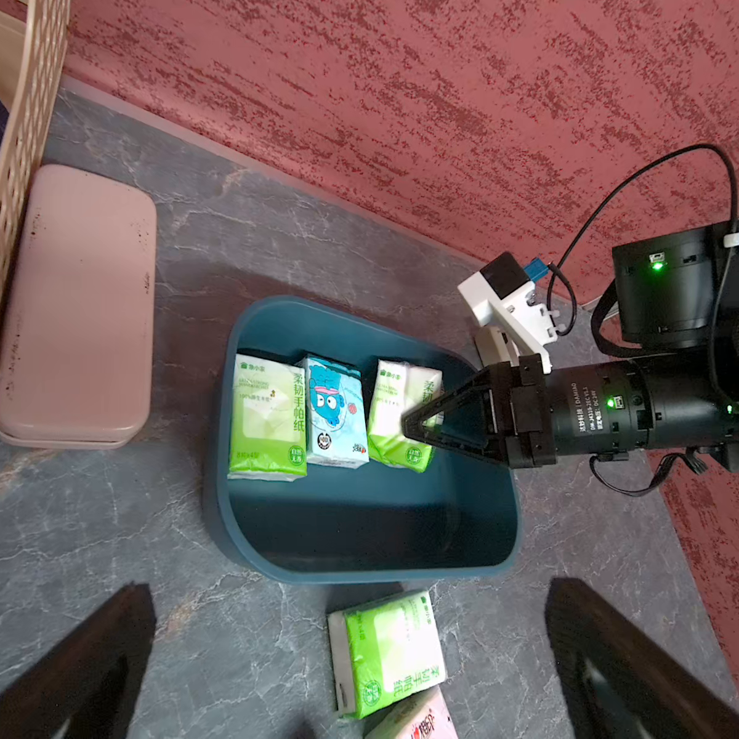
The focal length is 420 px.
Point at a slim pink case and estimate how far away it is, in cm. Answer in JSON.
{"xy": [70, 386], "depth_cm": 21.6}
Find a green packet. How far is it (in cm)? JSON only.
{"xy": [386, 648], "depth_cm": 26.1}
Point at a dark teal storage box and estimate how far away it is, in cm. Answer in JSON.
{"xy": [370, 524], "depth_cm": 31.8}
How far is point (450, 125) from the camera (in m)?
0.437
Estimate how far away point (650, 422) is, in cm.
25.2
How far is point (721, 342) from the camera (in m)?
0.237
